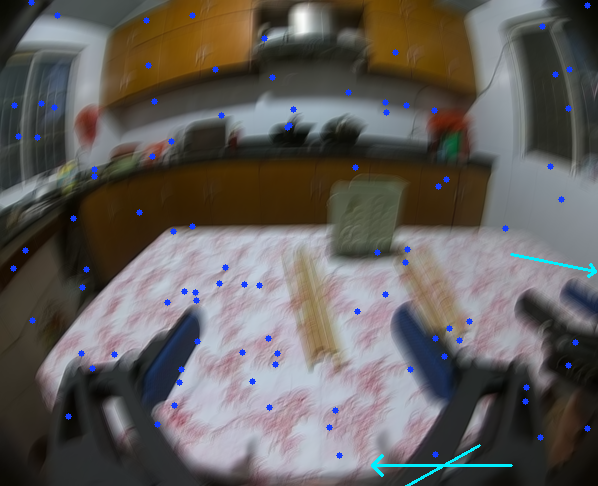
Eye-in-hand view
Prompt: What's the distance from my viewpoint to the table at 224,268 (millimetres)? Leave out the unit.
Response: 404

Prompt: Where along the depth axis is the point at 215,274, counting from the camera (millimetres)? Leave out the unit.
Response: 389

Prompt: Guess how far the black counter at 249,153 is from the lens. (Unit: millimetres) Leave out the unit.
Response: 1526

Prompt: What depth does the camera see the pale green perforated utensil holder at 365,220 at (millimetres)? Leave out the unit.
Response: 408

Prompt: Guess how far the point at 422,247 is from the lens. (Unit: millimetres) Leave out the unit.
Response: 475

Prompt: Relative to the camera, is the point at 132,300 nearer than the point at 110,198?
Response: Yes

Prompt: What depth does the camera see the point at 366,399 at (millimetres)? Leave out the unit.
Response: 182

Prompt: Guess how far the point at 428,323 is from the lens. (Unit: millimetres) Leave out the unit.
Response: 265

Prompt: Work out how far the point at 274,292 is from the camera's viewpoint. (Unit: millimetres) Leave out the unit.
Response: 347

